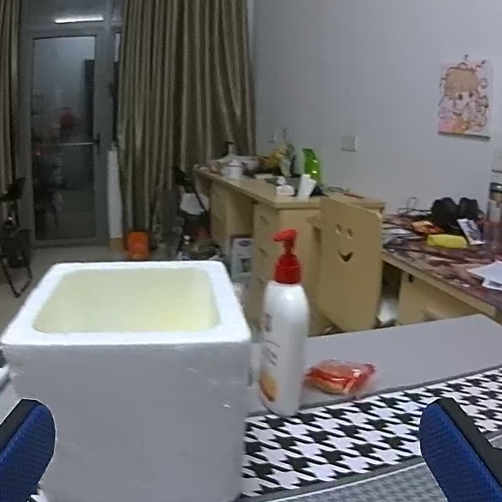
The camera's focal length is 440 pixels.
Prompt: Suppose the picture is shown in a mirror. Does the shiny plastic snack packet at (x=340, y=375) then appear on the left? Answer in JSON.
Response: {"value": "yes"}

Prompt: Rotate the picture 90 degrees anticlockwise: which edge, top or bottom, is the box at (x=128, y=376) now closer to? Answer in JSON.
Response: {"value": "bottom"}

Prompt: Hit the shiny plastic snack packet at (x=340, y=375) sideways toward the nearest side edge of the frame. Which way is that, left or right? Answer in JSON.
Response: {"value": "right"}

